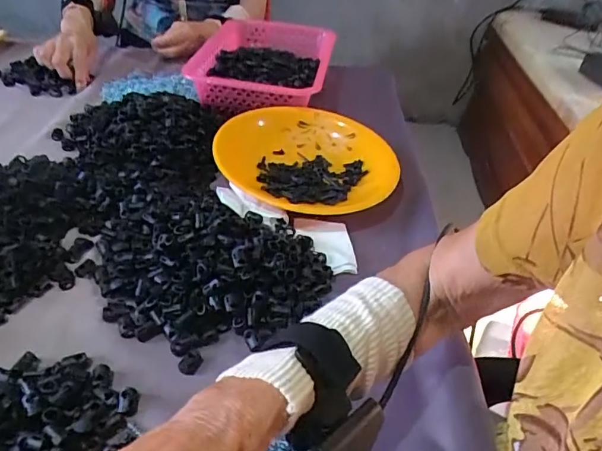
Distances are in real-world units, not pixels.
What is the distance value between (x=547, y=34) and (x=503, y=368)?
4.006 ft

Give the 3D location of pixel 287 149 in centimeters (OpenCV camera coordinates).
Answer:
(-2.0, -11.1, 68.1)

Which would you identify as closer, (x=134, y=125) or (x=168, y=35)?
(x=134, y=125)

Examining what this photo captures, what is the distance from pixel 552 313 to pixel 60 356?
389 millimetres

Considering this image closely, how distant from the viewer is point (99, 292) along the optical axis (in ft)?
1.515

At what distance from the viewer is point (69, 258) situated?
1.606 ft

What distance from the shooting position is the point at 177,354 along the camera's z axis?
0.417 m

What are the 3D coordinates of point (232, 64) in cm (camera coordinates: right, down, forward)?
(-11.6, -27.1, 78.6)

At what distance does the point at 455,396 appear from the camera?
385 millimetres

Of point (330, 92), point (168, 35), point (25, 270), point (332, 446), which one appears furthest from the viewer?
point (330, 92)

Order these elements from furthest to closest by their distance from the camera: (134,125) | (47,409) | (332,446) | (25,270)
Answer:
(134,125) → (25,270) → (47,409) → (332,446)

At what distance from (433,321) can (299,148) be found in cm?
40.6

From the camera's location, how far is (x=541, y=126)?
1.403 metres

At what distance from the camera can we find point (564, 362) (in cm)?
25.6

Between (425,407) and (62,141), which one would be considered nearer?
(425,407)

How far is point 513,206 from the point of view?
28.2 centimetres

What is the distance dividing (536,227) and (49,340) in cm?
40.6

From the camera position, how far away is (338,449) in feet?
0.872

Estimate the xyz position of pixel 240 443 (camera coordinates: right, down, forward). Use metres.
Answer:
(-0.028, 0.102, 0.218)

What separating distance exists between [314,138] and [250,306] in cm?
34.5

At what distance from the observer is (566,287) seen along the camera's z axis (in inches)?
9.69

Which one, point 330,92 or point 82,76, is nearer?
point 82,76

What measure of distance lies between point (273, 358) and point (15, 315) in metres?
0.301
